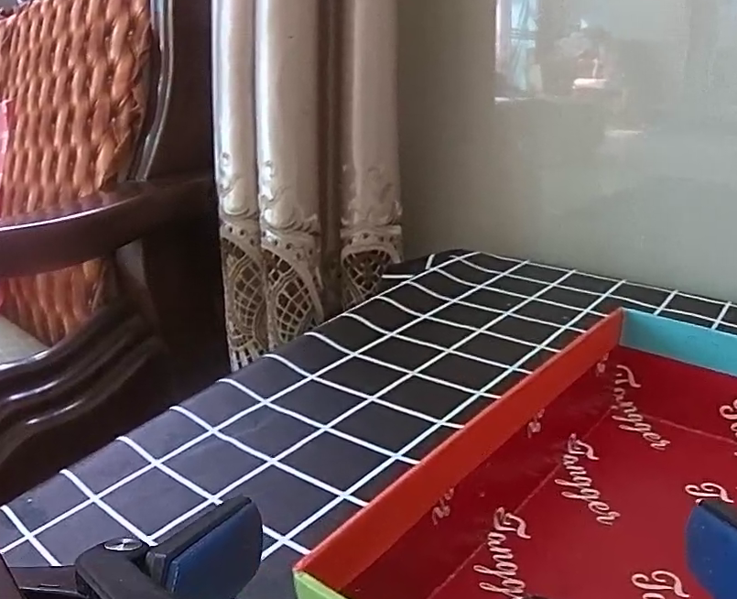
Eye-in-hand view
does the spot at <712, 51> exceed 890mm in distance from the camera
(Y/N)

N

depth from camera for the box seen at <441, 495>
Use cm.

~22.2cm

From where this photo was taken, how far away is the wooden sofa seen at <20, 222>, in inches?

~21.2in

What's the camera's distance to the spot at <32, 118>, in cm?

~85.4cm

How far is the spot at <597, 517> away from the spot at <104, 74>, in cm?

~71.4cm

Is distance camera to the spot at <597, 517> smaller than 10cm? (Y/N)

N

